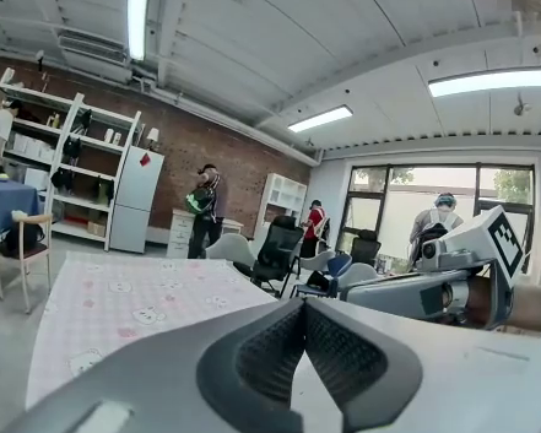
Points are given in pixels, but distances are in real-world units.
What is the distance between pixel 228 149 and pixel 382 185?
315.4cm

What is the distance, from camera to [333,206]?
396.5 cm

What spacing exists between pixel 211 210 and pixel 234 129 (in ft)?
5.801

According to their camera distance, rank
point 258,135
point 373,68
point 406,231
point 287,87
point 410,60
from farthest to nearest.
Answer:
point 258,135 > point 406,231 > point 287,87 > point 373,68 > point 410,60

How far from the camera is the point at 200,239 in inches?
107.41

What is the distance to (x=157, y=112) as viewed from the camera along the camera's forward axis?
2.753m

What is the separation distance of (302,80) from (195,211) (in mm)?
2241

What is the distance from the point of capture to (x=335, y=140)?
3.503 m

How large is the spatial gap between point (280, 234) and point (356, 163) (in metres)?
2.649

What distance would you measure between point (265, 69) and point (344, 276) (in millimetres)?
2617

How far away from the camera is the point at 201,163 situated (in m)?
3.319

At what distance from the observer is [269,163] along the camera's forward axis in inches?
159.07

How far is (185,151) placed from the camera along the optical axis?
313.1 centimetres

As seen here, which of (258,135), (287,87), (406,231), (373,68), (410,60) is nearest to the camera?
(410,60)

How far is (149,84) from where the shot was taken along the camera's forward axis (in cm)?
229.8

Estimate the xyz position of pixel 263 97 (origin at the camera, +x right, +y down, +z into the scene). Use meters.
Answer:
(-0.168, -1.905, 2.680)

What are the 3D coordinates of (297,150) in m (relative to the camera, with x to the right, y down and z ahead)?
(0.617, -1.586, 4.220)

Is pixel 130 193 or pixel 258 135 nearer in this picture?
pixel 130 193

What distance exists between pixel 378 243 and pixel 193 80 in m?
4.076

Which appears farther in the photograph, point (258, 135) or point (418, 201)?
point (258, 135)

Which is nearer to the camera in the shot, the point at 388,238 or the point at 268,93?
the point at 268,93

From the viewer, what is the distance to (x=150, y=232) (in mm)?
2979

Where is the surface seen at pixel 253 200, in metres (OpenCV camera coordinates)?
(-0.372, -0.341, 3.990)
